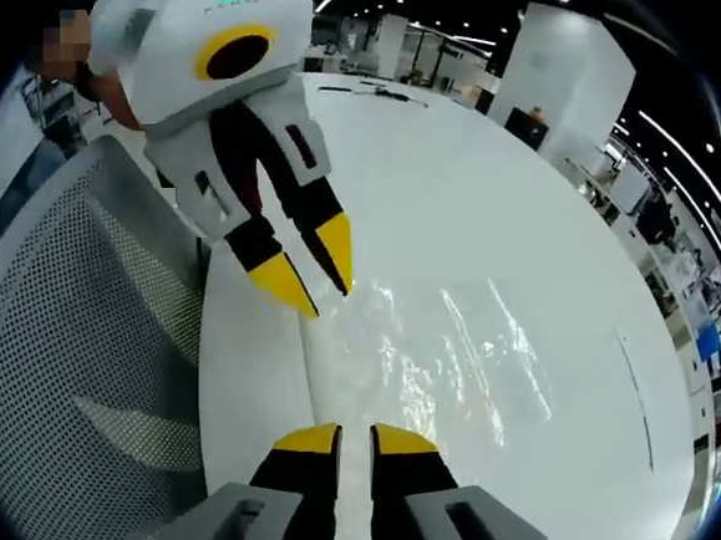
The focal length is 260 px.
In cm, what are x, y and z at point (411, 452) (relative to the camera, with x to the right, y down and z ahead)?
(1.8, 6.2, 7.3)

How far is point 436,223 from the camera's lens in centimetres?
32.3

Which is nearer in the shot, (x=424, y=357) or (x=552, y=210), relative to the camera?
(x=424, y=357)

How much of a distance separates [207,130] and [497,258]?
0.329m

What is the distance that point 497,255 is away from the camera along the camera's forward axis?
12.19 inches

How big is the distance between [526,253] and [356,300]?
0.277 metres

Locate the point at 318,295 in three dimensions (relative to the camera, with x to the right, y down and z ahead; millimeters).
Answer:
(-36, 21, 218)

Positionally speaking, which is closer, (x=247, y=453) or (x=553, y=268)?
(x=247, y=453)

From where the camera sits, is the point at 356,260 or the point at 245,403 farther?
the point at 356,260

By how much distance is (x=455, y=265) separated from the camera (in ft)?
0.911

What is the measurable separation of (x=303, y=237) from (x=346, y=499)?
0.545 ft

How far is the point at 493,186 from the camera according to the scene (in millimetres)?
464

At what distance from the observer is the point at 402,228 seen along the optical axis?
30.0 cm

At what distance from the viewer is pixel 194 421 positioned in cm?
13.5

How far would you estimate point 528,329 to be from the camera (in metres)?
0.241

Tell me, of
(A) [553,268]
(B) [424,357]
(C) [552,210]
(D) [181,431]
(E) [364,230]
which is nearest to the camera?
(D) [181,431]

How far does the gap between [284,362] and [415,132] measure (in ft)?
1.967

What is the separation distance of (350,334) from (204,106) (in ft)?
0.594

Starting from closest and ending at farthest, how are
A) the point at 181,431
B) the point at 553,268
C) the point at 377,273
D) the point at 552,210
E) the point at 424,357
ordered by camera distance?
the point at 181,431 → the point at 424,357 → the point at 377,273 → the point at 553,268 → the point at 552,210

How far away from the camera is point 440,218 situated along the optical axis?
33.3 centimetres

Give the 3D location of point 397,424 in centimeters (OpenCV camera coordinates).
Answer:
(2.7, 10.8, 16.0)

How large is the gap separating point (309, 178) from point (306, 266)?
0.393ft

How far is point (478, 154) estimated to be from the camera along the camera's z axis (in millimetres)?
583
